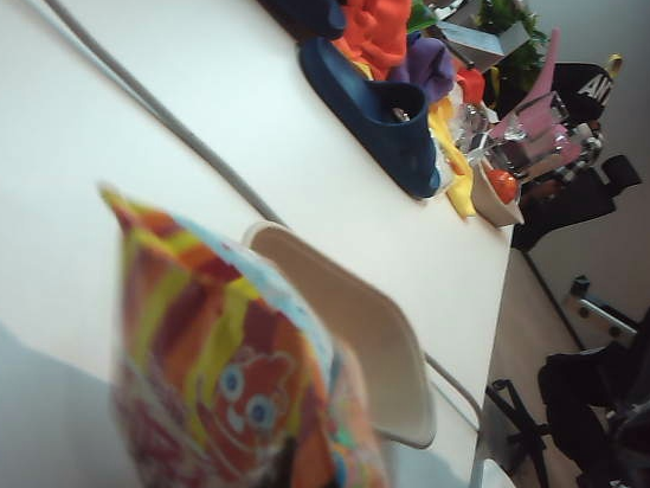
(1) Report the depth value at the point at 510,203. Use feet. Digits only.
Solution: 3.5
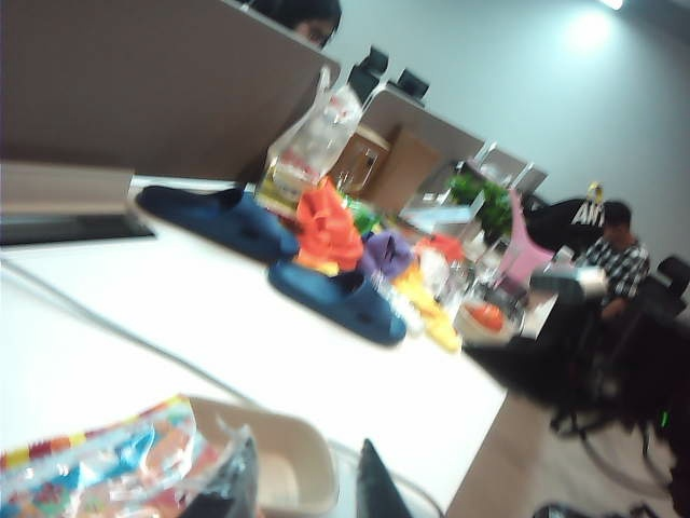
(2) Report the depth value at the box near 290,452. Use feet. Digits only.
Solution: 1.7
